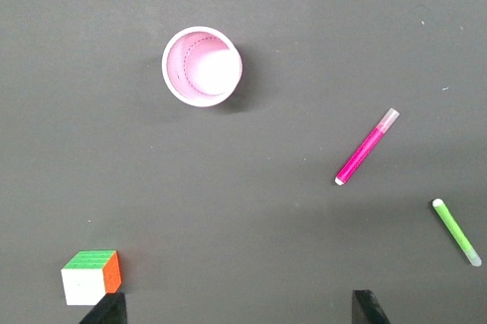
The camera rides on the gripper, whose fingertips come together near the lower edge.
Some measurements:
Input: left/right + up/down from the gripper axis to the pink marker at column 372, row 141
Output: right: 6.4in, up: 2.8in
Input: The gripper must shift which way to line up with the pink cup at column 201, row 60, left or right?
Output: left
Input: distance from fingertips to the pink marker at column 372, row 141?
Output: about 17.2in
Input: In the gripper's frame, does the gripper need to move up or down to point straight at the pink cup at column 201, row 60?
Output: up
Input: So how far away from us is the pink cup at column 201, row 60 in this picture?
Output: about 20.9in
